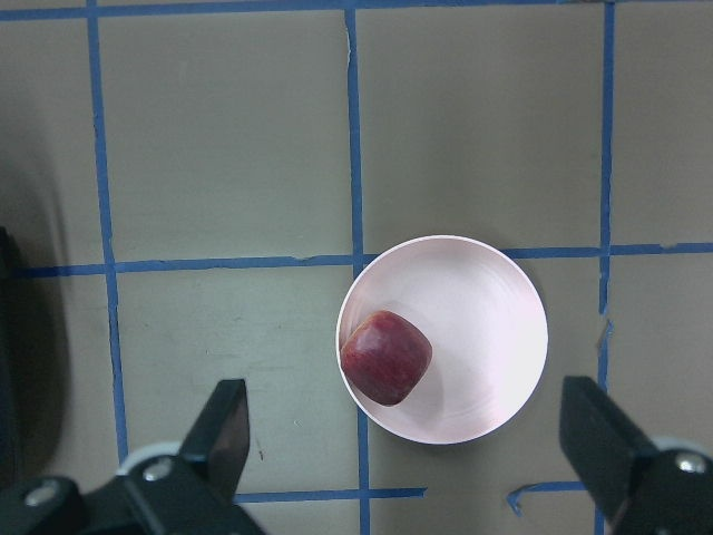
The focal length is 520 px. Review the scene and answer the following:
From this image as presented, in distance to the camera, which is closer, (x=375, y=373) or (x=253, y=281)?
(x=375, y=373)

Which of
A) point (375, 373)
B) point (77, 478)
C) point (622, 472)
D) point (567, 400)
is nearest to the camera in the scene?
point (622, 472)

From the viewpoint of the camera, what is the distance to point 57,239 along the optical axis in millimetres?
498

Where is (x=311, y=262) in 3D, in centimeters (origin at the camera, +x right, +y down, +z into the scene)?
(-5.2, -0.3, 50.4)

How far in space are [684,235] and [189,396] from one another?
510 mm

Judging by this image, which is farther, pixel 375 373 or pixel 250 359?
pixel 250 359

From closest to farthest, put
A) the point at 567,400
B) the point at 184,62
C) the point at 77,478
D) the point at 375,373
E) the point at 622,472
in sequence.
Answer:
the point at 622,472
the point at 567,400
the point at 375,373
the point at 184,62
the point at 77,478

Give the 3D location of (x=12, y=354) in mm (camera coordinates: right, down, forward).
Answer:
(-345, 88, 507)

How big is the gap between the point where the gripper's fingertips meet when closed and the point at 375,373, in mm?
280

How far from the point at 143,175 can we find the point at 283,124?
14.2 cm

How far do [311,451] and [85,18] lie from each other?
46.5 centimetres

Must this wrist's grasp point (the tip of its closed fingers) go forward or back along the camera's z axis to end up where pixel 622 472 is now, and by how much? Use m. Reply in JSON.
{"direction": "back", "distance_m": 0.049}

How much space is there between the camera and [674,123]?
496 millimetres

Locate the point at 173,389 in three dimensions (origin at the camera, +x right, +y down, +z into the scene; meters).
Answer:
(-0.190, 0.123, 0.513)

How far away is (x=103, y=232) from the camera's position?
0.498 meters

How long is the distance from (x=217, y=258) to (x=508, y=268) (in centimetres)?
27.6

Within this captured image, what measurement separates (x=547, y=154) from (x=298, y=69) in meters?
0.249

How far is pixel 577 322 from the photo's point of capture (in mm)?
513

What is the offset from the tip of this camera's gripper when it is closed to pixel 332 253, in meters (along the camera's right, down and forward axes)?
(-0.043, -0.050, 0.345)

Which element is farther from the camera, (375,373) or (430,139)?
(430,139)

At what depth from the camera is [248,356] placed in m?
0.512

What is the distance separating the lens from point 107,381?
20.15 inches

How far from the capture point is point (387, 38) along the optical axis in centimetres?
48.5

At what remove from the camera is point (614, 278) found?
0.510 metres

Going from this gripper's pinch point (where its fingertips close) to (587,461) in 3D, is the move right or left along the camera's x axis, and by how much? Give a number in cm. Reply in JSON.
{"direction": "right", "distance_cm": 4.3}

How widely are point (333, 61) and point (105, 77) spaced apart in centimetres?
21.4

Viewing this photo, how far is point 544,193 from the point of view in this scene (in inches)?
19.73
